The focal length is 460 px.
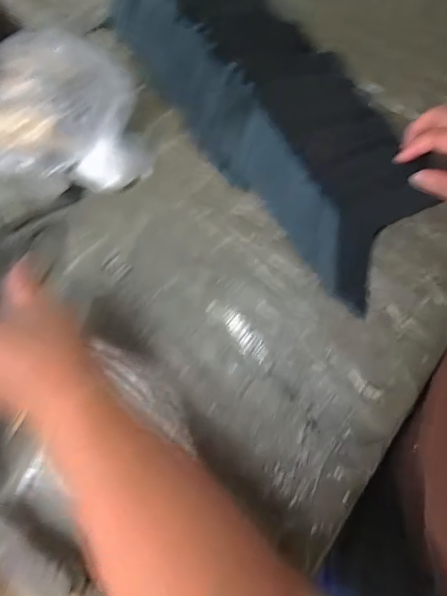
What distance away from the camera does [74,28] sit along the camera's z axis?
0.534 meters

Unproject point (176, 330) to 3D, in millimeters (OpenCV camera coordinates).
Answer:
(-39, 20, 461)

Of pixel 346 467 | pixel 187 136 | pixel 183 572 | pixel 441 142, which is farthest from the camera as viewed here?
pixel 187 136

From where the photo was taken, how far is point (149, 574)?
12.57 inches

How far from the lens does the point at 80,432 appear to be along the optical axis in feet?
1.171

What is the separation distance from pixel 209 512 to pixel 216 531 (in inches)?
0.44

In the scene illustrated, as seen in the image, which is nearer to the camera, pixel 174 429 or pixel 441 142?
pixel 441 142

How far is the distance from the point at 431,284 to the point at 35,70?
0.448 metres

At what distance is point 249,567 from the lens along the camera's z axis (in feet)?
1.095

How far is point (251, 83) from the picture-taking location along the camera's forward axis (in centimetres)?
42.5

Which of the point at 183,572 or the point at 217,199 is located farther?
the point at 217,199

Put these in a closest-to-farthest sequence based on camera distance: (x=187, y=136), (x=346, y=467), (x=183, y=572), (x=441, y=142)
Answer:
1. (x=183, y=572)
2. (x=441, y=142)
3. (x=346, y=467)
4. (x=187, y=136)

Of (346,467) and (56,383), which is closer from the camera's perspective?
(56,383)

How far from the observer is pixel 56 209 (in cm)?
49.4

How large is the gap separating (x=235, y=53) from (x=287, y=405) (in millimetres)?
343

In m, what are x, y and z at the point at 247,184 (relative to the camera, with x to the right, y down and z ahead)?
(0.025, -0.118, 0.451)

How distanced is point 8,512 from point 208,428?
0.540 feet

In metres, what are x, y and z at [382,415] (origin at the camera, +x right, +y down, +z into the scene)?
(0.135, 0.088, 0.409)

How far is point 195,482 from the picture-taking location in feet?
1.179

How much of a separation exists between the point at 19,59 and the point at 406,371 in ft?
1.609

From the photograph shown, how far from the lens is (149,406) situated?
45.0 centimetres

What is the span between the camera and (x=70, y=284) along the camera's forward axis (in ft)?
1.597

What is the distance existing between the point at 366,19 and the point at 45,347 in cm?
45.5
